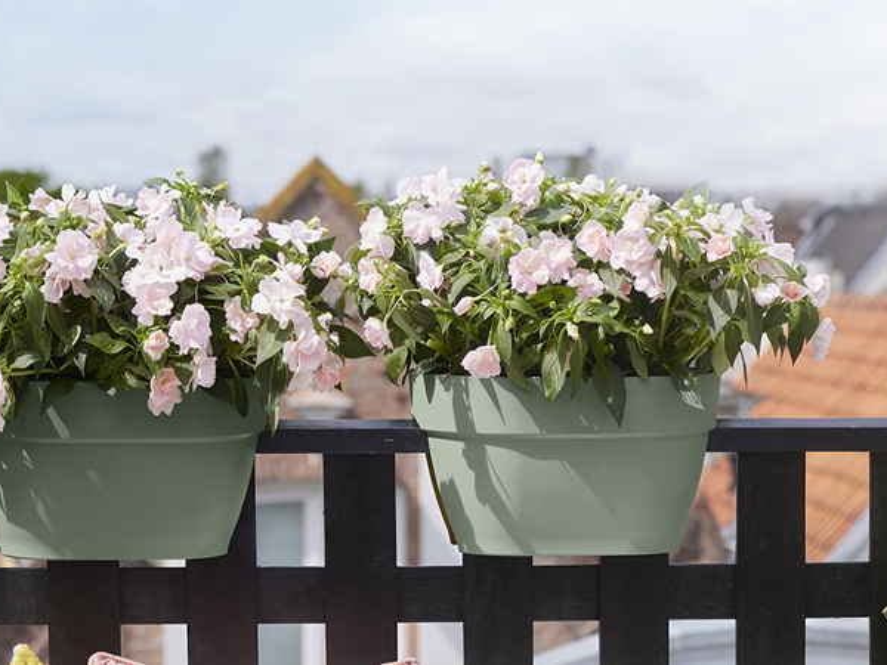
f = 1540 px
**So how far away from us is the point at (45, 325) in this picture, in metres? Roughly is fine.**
Around 2.21 m.

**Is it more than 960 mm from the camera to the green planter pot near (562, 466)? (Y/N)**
Y

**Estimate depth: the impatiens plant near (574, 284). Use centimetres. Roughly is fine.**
About 220 cm from the camera.

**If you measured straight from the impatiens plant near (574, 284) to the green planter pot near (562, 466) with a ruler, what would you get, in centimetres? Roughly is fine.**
Just about 28 cm.

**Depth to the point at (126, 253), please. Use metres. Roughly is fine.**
Approximately 2.22 m.

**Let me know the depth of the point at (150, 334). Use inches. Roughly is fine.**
87 in, roughly.

